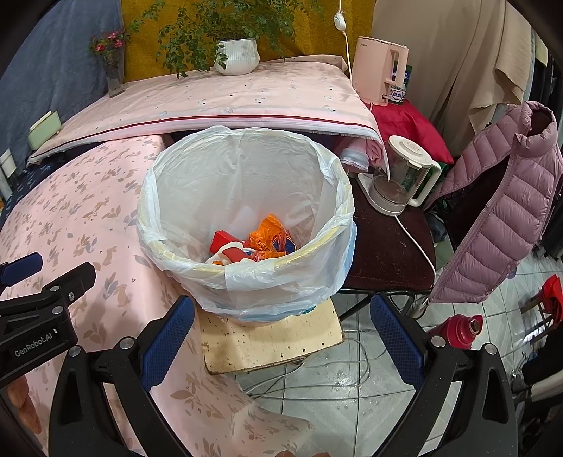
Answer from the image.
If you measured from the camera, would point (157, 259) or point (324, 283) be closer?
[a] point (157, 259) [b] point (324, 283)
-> a
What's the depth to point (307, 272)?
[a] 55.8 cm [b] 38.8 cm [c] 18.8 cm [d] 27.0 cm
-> c
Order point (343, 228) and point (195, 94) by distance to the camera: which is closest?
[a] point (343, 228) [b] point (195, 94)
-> a
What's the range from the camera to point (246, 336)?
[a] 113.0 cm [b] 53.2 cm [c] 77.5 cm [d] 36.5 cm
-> d
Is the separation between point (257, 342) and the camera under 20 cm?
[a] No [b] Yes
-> a
